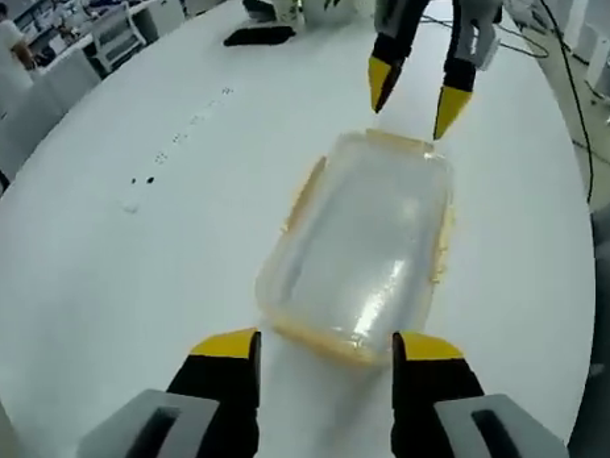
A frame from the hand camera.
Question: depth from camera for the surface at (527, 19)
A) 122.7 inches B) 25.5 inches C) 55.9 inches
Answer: C

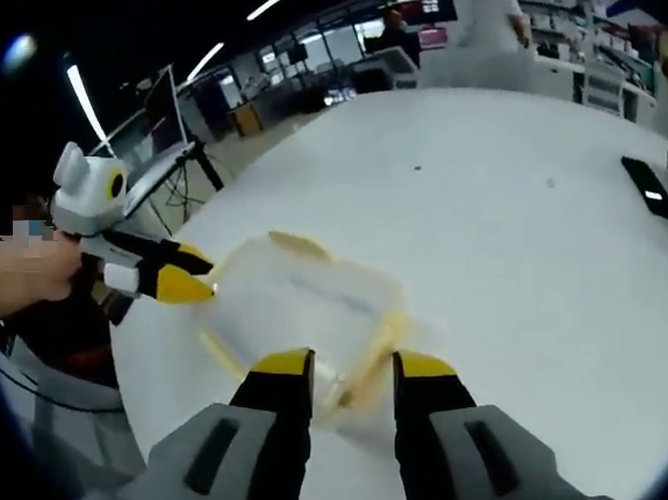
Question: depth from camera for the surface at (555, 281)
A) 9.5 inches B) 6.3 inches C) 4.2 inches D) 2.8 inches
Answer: B

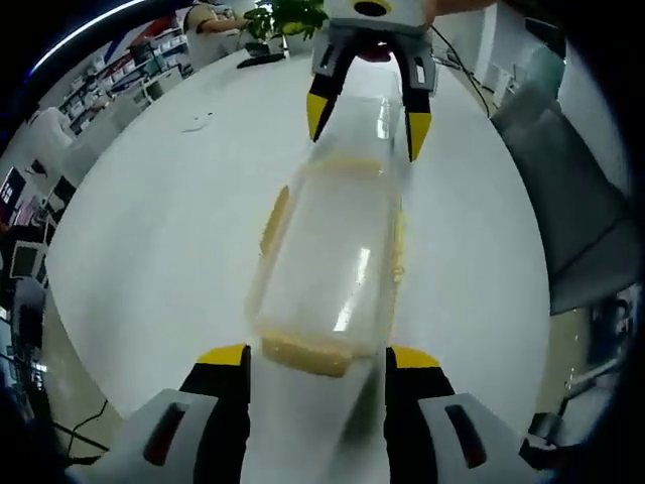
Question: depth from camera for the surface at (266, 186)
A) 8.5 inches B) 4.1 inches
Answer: A

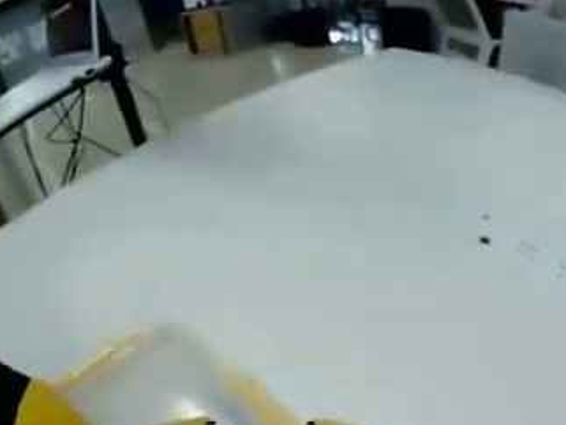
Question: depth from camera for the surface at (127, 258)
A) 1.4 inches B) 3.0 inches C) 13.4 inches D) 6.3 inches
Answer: C

